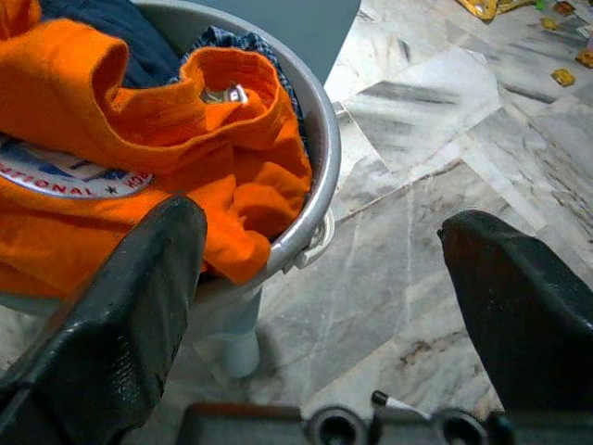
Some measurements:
Input: What distance separates the marble floor @ (417, 186) from the camera?
[a] 221.7cm [b] 47.8cm [c] 103.0cm
Output: c
Input: How much distance separates the camera from the spot at pixel (410, 118)?
[a] 114.9cm [b] 65.7cm
Output: a
Input: the depth at the spot at pixel (490, 157)?
[a] 60.2cm [b] 112.6cm
Output: b
Input: Check: the spot at pixel (308, 212) nearer than 40cm to camera?
[a] Yes [b] No
Output: a
Input: How far is the spot at pixel (410, 118) away from the marble floor @ (417, 186)?
[a] 36.2cm [b] 25.2cm
Output: b
